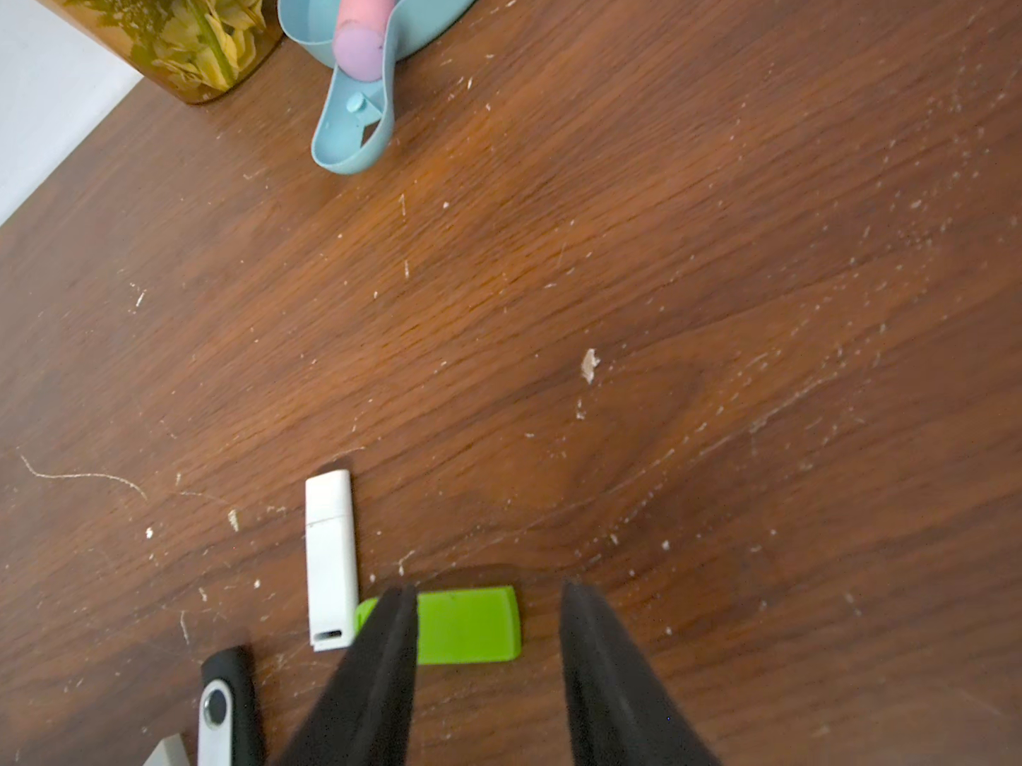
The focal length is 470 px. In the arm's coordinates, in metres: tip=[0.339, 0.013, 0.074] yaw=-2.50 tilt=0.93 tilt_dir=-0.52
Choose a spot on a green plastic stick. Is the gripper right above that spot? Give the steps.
Green plastic stick: at (465, 625)
Spot straight below the gripper: (561, 590)
Error right in the image: about -0.029 m
Error up in the image: about -0.010 m
Image right, in the arm's axes = (cos(yaw), sin(yaw)) = (cos(-2.50), sin(-2.50)) = (-0.801, -0.598)
Image up, in the arm's axes = (-sin(yaw), cos(yaw)) = (0.598, -0.801)
Move = error right * image right + error up * image up = -0.029 * (-0.801, -0.598) + (-0.010) * (0.598, -0.801) = (0.017, 0.025) m
Goal = tip + move = (0.339, 0.013) + (0.017, 0.025) = (0.356, 0.038) m
Length of the move = sqrt(0.017^2 + 0.025^2) = 0.030 m
Lined up (within 0.02 m)? 0.030 >= 0.02, so no
